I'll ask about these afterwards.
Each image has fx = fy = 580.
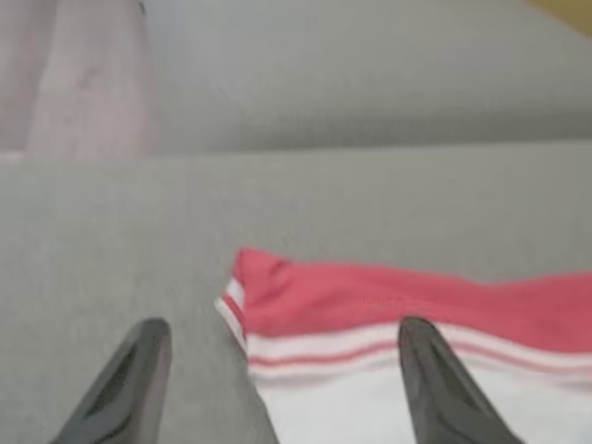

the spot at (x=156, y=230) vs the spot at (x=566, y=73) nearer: the spot at (x=156, y=230)
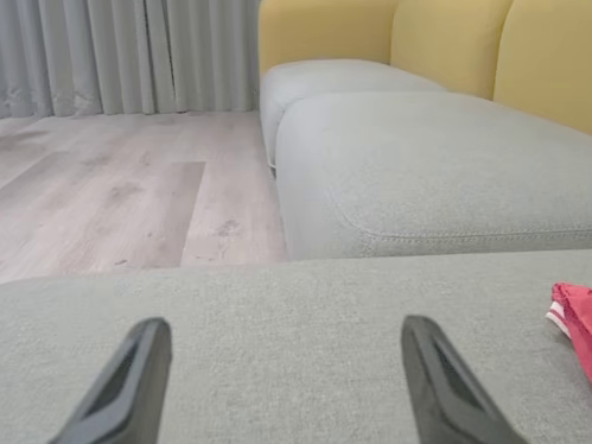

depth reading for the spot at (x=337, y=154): 94 cm
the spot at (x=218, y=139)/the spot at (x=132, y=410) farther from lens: the spot at (x=218, y=139)
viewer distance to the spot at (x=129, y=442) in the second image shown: 7 cm
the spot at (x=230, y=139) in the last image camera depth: 286 cm
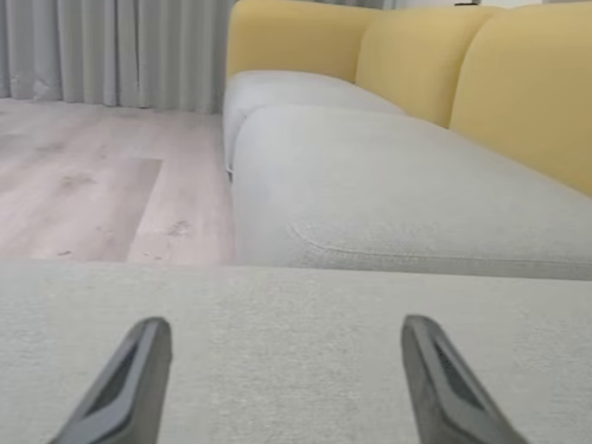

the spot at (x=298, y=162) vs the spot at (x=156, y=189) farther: the spot at (x=156, y=189)
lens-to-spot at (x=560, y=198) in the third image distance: 87 cm
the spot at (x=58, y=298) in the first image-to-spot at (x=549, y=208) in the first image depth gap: 9 cm
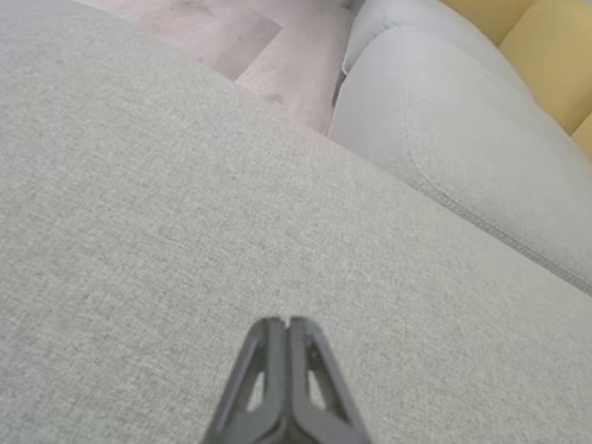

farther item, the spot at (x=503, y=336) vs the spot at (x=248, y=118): the spot at (x=248, y=118)
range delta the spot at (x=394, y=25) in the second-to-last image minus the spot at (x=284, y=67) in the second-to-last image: -49 cm
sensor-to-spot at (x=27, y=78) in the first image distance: 140 cm
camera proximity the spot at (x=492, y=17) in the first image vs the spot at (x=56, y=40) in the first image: the spot at (x=492, y=17) in the first image
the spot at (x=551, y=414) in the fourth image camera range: 27 cm
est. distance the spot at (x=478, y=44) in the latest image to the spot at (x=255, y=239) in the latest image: 187 cm
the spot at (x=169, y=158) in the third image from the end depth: 248 cm
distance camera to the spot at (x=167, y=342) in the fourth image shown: 19 cm
